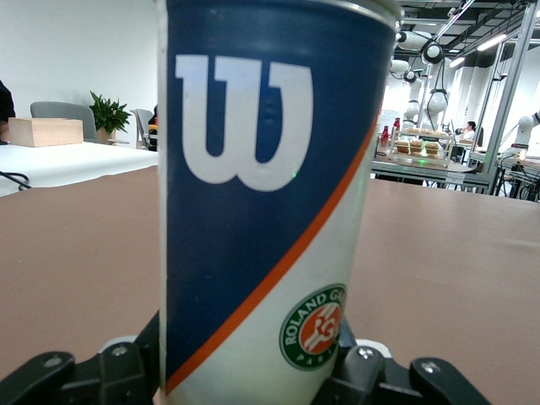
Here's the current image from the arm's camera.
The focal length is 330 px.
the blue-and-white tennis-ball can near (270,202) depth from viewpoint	7.8 centimeters.
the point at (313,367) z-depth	10.0 centimeters.
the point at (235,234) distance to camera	8.1 centimeters.
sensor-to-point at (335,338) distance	10.4 centimeters.
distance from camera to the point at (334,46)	7.0 centimeters.
